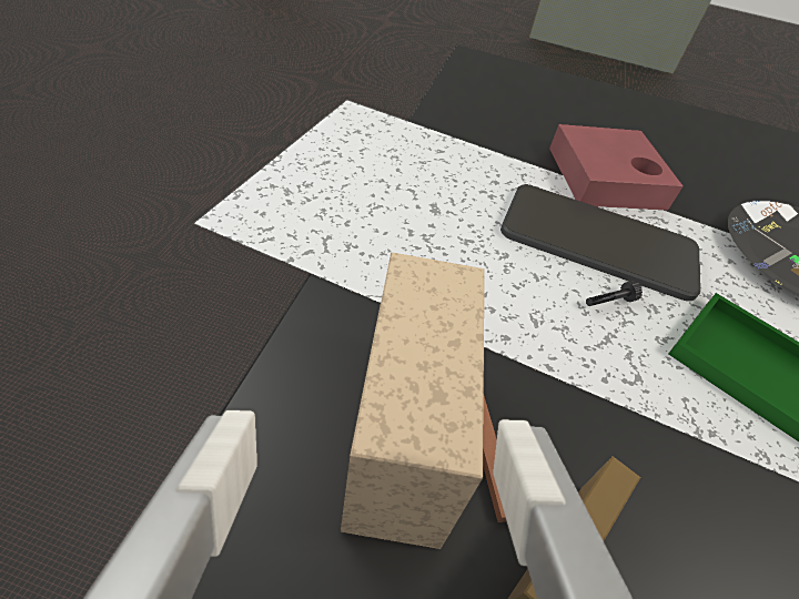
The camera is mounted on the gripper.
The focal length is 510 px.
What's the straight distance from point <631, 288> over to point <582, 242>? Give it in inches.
2.1

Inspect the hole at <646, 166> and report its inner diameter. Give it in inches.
1.1

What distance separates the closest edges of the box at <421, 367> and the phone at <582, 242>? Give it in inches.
5.1

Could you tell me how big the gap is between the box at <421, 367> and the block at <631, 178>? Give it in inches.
8.3

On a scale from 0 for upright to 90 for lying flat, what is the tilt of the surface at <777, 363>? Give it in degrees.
90

